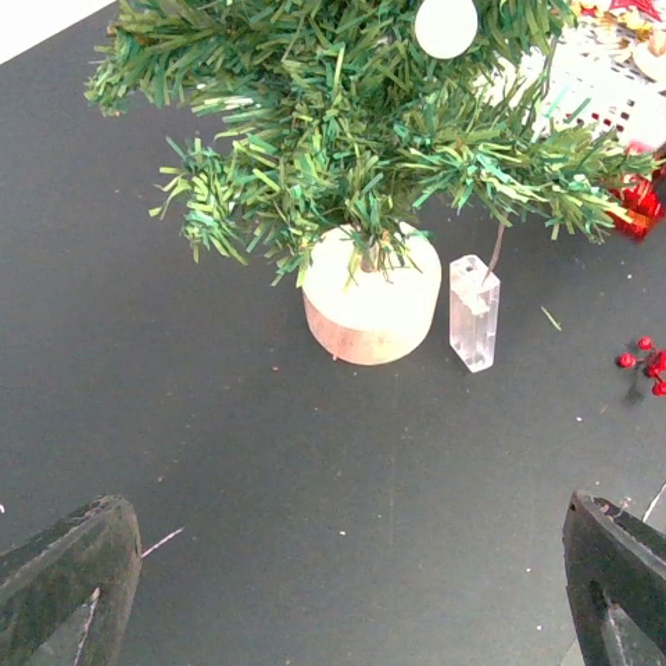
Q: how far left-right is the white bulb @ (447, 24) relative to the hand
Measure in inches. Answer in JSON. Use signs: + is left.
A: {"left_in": -0.9}
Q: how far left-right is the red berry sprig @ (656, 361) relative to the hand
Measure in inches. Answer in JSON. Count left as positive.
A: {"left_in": -8.1}
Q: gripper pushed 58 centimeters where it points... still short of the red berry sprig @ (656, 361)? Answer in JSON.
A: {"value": false}
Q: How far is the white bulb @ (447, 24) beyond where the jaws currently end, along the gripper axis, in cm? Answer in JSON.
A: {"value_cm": 8.2}
